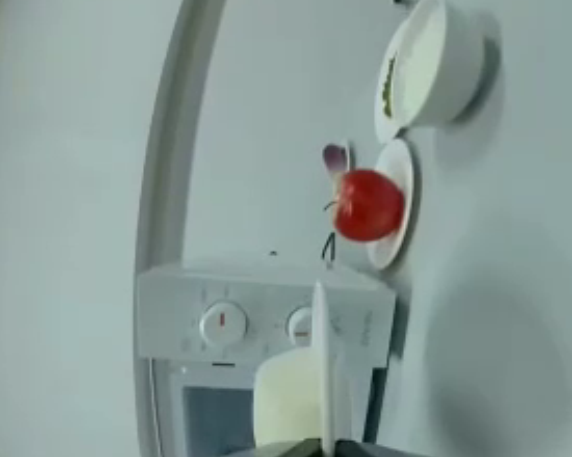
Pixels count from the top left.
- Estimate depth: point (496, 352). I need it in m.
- 0.150 meters
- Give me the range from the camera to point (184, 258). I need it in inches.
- 56.8 inches
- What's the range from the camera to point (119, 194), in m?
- 1.308 meters
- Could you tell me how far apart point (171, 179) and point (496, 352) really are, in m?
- 1.510 meters
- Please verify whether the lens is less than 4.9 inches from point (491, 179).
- No
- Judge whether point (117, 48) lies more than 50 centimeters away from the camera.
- Yes
